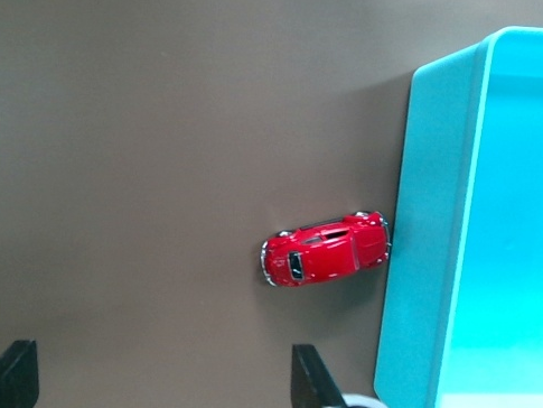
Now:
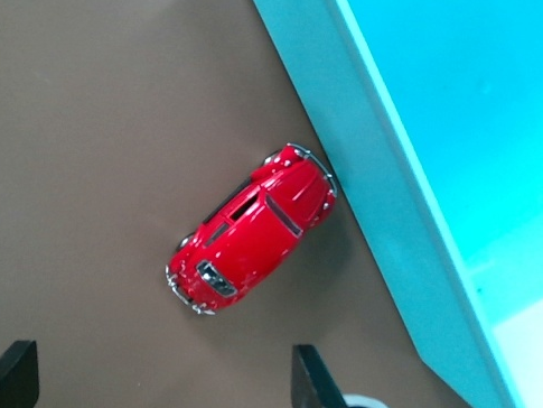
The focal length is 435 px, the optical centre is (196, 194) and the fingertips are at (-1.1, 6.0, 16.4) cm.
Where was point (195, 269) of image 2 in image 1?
[286, 253]
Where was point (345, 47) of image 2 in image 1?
[459, 170]
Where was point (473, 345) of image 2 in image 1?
[424, 389]
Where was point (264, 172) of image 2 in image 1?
[354, 219]
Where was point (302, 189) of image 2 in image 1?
[372, 244]
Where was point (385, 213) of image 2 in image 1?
[414, 284]
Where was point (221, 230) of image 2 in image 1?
[314, 240]
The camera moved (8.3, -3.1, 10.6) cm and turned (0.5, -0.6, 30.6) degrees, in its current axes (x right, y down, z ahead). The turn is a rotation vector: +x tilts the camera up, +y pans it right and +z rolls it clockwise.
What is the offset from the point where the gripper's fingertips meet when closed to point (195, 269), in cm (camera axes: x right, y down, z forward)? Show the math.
Same point in image 1: (286, 253)
Lens distortion: small
Without the rotation = (286, 253) rotated by (-0.5, 0.6, -30.6) degrees = (309, 201)
Disparity in x = 309 − 195 = 114 px
Pixels from centre = 309 − 196 = 113 px
Depth = (focal length × move right − pixels from centre × move ahead) ÷ disparity = (435 × 8.3 − 113 × 10.6) ÷ 114 = (3610.5 − 1197.8) ÷ 114 = 2412.7 ÷ 114 = 21.2 cm
Right of the camera = (x − centre x) × depth ÷ focal length = (195 − 196) × 21.2 ÷ 435 = 0.0 cm
Down from the camera = (y − centre y) × depth ÷ focal length = (269 − 194) × 21.2 ÷ 435 = 3.7 cm
From the fingertips = (right, down, depth) − fingertips = (0.0, 3.7, 21.2) − (-1.1, 6.0, 16.4) = (1.1, -2.3, 4.8) cm
Would closing now pinch that exact spot? no
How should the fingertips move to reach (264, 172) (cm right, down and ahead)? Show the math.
Same point in image 1: (354, 219)
Lens distortion: small
Without the rotation = (354, 219) rotated by (-0.5, 0.6, -30.6) degrees = (351, 137)
Disparity in x = 351 − 264 = 87 px
Pixels from centre = 351 − 196 = 155 px
Depth = (focal length × move right − pixels from centre × move ahead) ÷ disparity = (435 × 8.3 − 155 × 10.6) ÷ 87 = (3610.5 − 1643) ÷ 87 = 1967.5 ÷ 87 = 22.6 cm
Right of the camera = (x − centre x) × depth ÷ focal length = (264 − 196) × 22.6 ÷ 435 = 3.5 cm
Down from the camera = (y − centre y) × depth ÷ focal length = (172 − 194) × 22.6 ÷ 435 = -1.1 cm
From the fingertips = (right, down, depth) − fingertips = (3.5, -1.1, 22.6) − (-1.1, 6.0, 16.4) = (4.6, -7.1, 6.2) cm
Would closing now pinch that exact spot? no
